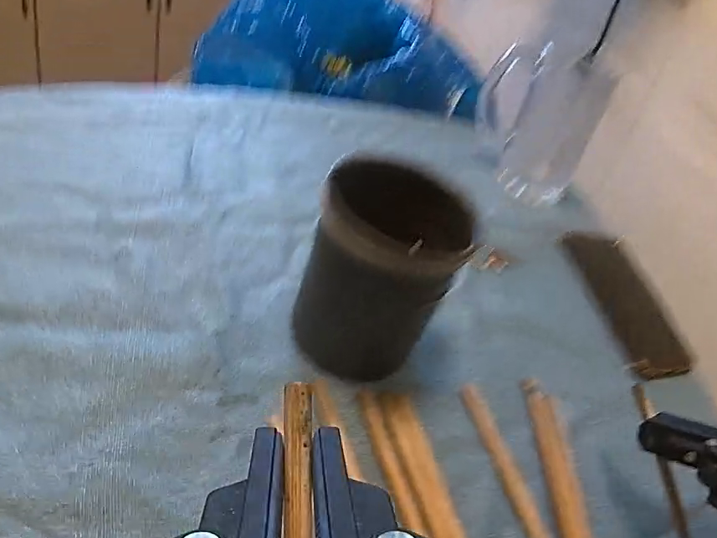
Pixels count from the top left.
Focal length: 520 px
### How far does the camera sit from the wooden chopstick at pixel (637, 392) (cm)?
32 cm.

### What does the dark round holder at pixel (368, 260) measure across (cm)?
7 cm.

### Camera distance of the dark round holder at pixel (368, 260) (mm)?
228 mm.

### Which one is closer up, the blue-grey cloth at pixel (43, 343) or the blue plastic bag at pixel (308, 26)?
The blue-grey cloth.

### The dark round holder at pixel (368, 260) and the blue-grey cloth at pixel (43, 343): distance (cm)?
18 cm.

